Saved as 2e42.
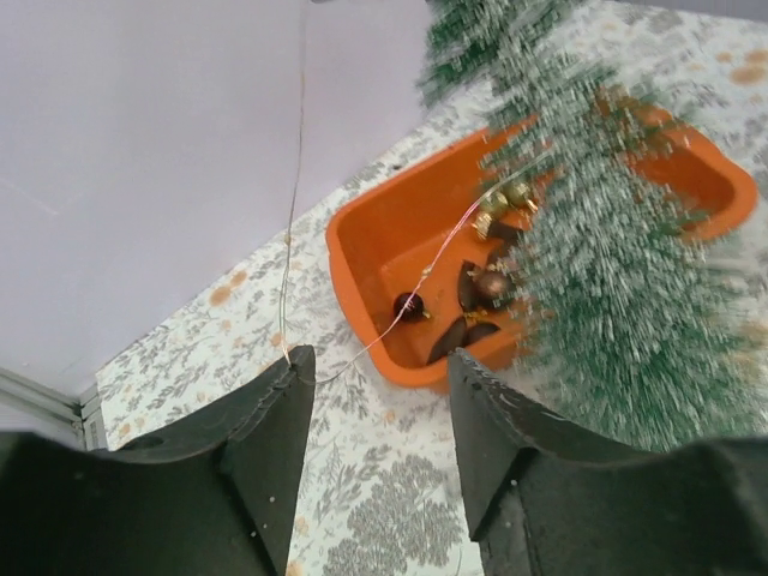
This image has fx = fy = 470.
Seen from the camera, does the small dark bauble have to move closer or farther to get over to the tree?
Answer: closer
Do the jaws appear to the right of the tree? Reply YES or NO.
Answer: NO
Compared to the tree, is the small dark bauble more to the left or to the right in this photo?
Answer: left
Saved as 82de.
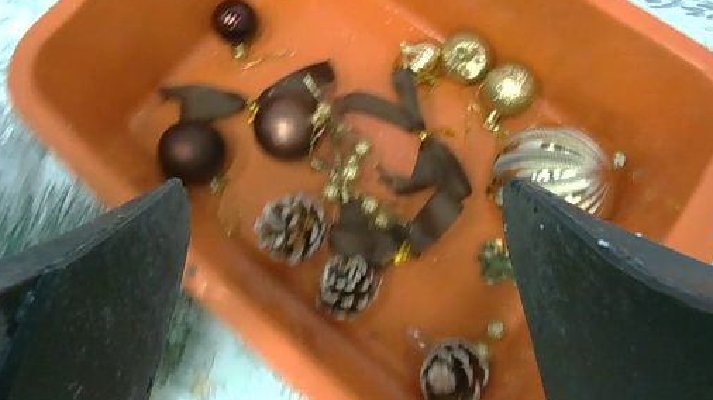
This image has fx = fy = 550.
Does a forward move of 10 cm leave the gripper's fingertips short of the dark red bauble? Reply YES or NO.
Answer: YES
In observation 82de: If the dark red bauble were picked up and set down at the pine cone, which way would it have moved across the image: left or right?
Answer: right
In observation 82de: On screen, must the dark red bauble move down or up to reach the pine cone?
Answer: down
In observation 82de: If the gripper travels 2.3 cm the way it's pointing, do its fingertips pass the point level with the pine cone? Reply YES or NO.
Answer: YES
